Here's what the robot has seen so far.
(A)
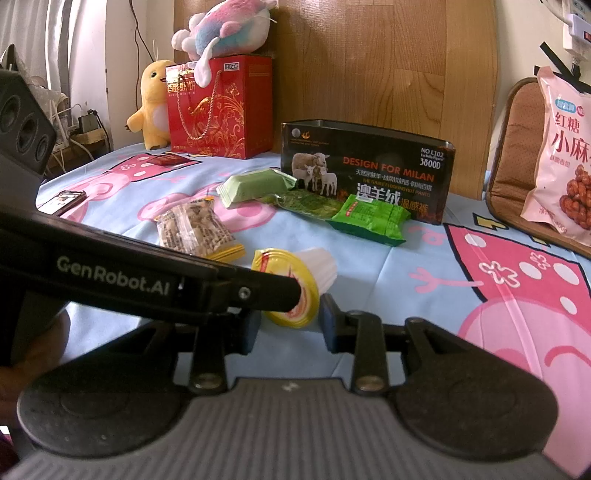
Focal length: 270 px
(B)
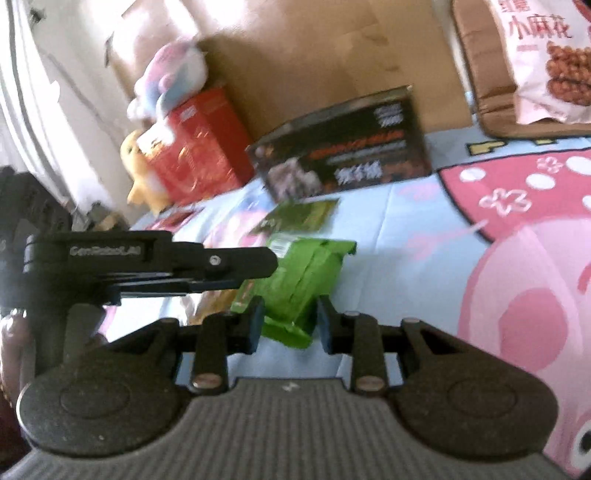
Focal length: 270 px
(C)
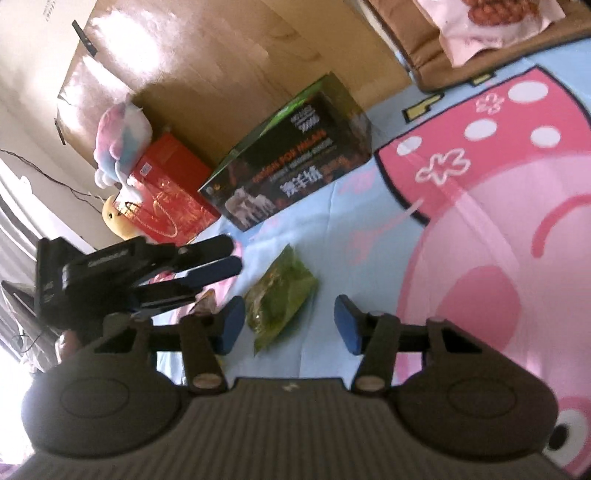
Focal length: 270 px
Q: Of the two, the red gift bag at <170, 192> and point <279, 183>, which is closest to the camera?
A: point <279, 183>
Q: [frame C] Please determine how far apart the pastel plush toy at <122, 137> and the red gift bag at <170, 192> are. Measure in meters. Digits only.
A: 0.146
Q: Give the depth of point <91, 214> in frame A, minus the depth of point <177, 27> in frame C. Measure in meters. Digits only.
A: -0.058
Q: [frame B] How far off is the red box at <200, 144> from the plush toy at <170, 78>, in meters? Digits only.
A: 0.139
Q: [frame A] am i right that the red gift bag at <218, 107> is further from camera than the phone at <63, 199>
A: yes
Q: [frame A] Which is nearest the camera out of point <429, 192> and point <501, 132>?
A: point <429, 192>
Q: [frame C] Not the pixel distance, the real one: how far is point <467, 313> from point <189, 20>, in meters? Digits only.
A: 0.509
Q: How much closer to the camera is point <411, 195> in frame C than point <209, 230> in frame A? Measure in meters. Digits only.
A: 0.035
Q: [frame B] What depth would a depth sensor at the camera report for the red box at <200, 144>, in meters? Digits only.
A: 0.468
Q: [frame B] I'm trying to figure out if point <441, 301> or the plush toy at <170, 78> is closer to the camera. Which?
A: point <441, 301>
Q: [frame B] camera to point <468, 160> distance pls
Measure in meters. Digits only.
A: 0.233
